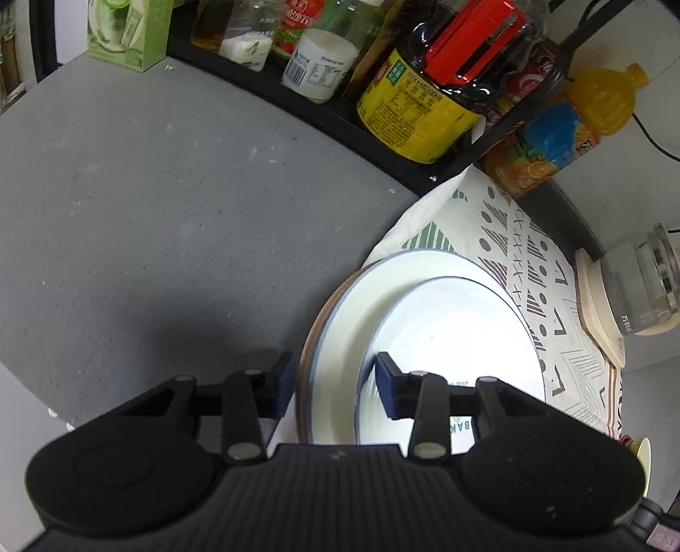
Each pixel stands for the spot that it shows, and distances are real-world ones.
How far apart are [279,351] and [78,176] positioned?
0.196 metres

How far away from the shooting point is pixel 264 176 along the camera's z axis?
9.08 inches

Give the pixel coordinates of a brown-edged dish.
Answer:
[303, 361]

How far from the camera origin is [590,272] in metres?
0.405

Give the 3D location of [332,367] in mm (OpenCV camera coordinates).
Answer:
(-2, 39, 144)

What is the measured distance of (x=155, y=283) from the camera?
0.559ft

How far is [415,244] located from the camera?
265mm

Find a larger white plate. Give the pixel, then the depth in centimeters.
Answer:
(340, 339), 15.1 centimeters

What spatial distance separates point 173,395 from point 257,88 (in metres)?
0.274

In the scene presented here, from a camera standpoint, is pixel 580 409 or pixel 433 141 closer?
pixel 433 141

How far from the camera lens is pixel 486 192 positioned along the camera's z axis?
0.358m

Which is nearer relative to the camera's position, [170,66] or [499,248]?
[170,66]

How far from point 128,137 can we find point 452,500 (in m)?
0.281

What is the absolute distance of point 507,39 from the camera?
16.2 centimetres

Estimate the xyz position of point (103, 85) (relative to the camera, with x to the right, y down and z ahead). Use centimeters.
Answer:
(-21.8, -18.5, 19.1)

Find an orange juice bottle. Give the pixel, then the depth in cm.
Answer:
[560,131], 27.9 cm

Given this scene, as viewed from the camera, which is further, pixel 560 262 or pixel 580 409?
pixel 560 262

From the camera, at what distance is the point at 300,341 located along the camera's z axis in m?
0.198

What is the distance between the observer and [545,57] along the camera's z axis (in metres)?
0.233

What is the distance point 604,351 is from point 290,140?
1.884 ft
